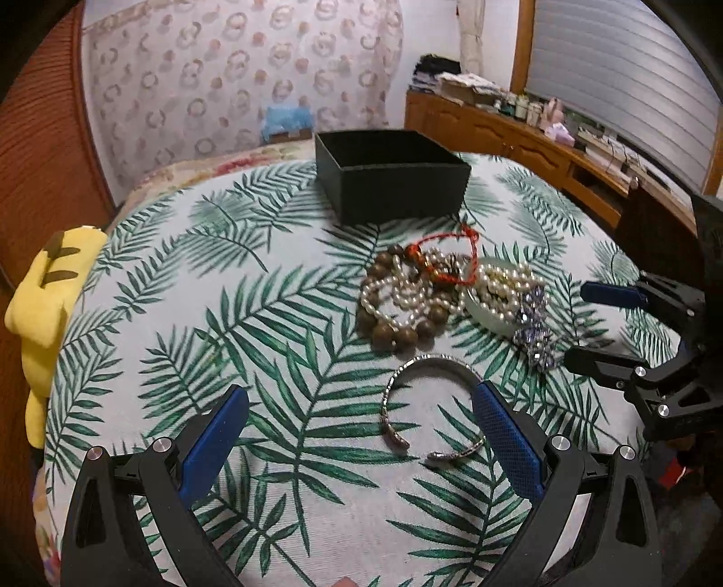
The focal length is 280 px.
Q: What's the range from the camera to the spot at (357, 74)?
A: 153.5 cm
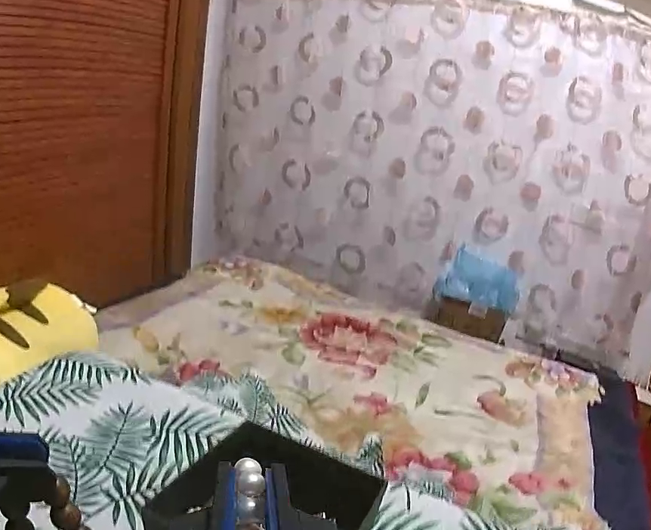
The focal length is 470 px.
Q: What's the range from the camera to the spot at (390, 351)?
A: 126.0 cm
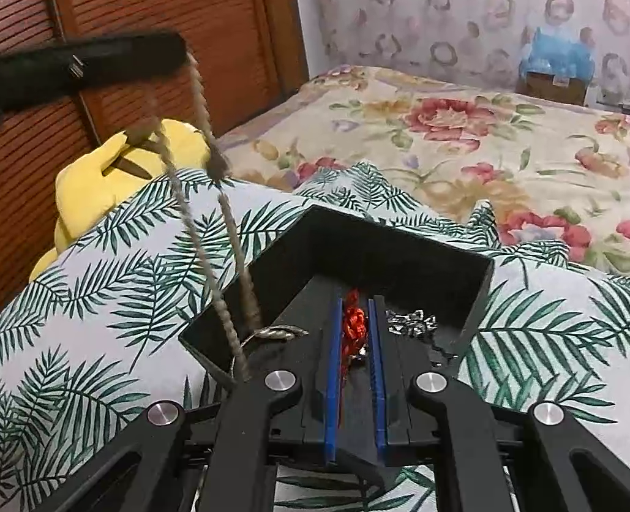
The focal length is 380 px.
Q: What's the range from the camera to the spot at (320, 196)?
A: 72.6 cm
